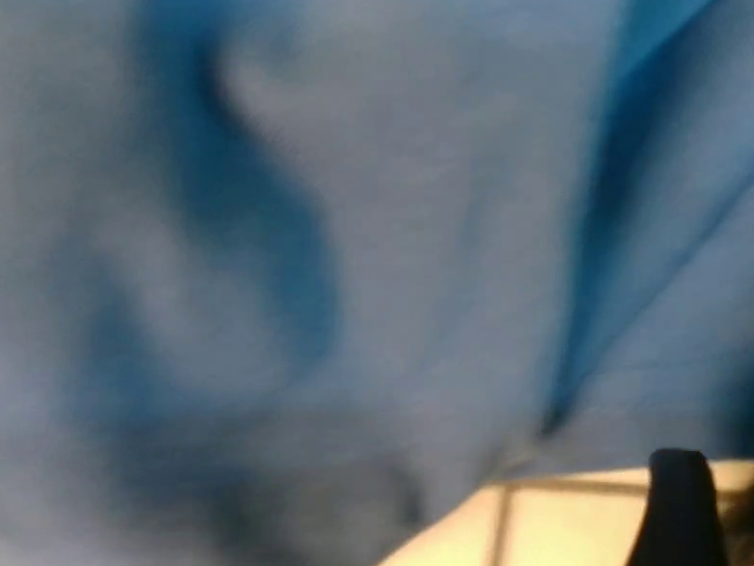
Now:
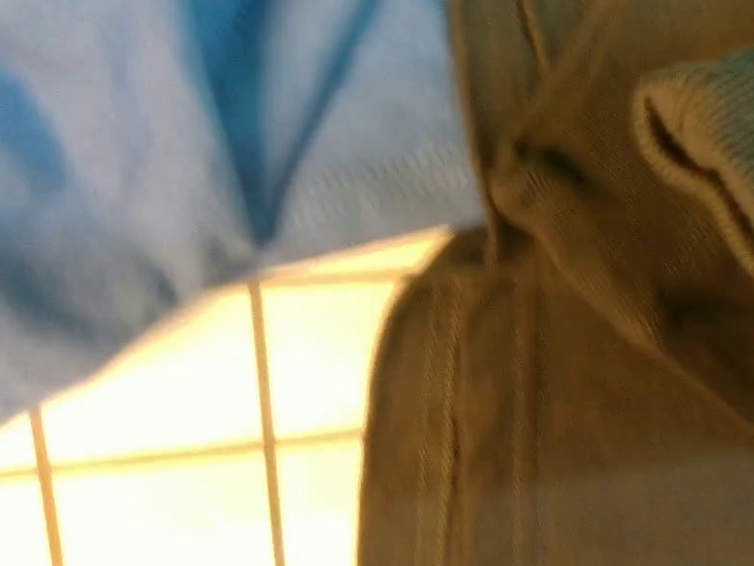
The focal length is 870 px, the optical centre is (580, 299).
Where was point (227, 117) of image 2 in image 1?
[559, 274]
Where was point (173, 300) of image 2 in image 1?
[418, 520]
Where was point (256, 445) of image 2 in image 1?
out of view
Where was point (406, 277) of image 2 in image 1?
hidden
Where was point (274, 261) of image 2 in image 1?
[551, 461]
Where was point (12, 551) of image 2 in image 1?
out of view
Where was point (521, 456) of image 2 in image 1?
out of view
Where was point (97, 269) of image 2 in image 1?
[337, 486]
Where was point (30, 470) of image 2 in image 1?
out of view
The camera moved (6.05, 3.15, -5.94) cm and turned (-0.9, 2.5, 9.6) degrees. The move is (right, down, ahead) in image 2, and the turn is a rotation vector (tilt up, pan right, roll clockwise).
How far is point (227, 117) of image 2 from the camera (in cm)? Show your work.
Same point in image 1: (559, 274)
Lens distortion: small
Corrected for the turn = (559, 274) rotated by (0.9, -2.5, -9.6) degrees = (516, 267)
Parallax in x = 516 - 227 = 289 px
Pixels from centre = 516 - 580 = -64 px
Depth = (focal length · move right - pixels from centre · move ahead) / parallax = (870 · 6.05 - (-64) · (-5.94)) / 289 = (5263.5 - 380.16) / 289 = 4883.34 / 289 = 16.9 cm
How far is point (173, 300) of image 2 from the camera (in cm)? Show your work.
Same point in image 1: (418, 520)
Lens distortion: small
Corrected for the turn = (418, 520) rotated by (0.9, -2.5, -9.6) degrees = (418, 534)
Parallax in x = 418 - 173 = 245 px
Pixels from centre = 418 - 580 = -162 px
Depth = (focal length · move right - pixels from centre · move ahead) / parallax = (870 · 6.05 - (-162) · (-5.94)) / 245 = (5263.5 - 962.28) / 245 = 4301.22 / 245 = 17.6 cm
